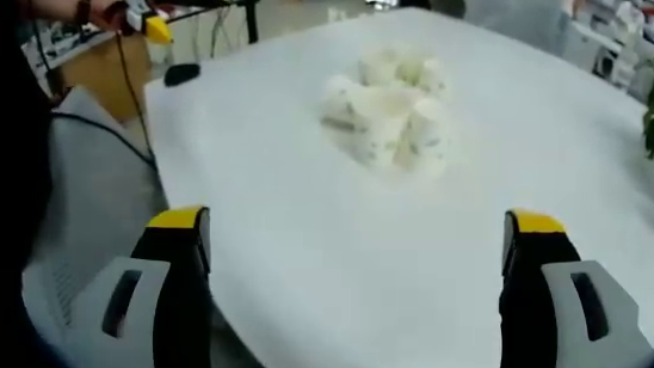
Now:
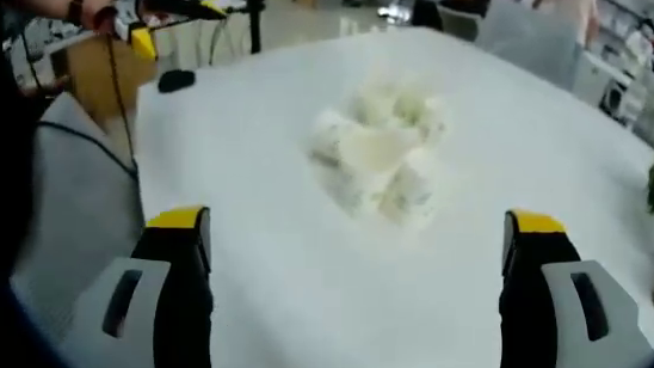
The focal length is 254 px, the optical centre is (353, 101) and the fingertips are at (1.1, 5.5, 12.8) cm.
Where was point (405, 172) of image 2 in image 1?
[414, 121]
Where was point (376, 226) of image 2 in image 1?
[390, 175]
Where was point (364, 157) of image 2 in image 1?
[377, 107]
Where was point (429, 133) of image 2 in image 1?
[430, 91]
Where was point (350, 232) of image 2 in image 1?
[364, 185]
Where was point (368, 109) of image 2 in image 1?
[372, 74]
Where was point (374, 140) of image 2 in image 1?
[382, 97]
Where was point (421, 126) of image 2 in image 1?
[422, 86]
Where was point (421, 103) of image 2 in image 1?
[421, 65]
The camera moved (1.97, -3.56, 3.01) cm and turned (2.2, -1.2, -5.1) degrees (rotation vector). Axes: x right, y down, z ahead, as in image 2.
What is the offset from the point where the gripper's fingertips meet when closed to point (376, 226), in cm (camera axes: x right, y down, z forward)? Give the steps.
In image 1: (390, 175)
Lens distortion: too large to triangulate
Estimated depth: about 27.0 cm
Right of the camera: about 2.7 cm
Down from the camera: about 14.6 cm
Offset = (right, down, depth) - fingertips = (2.7, 14.6, 27.0) - (1.1, 5.5, 12.8) = (1.6, 9.1, 14.2) cm
Would the fingertips close on that exact spot? no
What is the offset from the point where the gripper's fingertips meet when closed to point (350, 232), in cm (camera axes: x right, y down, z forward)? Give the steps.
In image 1: (364, 185)
Lens distortion: too large to triangulate
Estimated depth: about 26.0 cm
Right of the camera: about -0.4 cm
Down from the camera: about 14.8 cm
Offset = (right, down, depth) - fingertips = (-0.4, 14.8, 26.0) - (1.1, 5.5, 12.8) = (-1.5, 9.3, 13.2) cm
Would the fingertips close on that exact spot? no
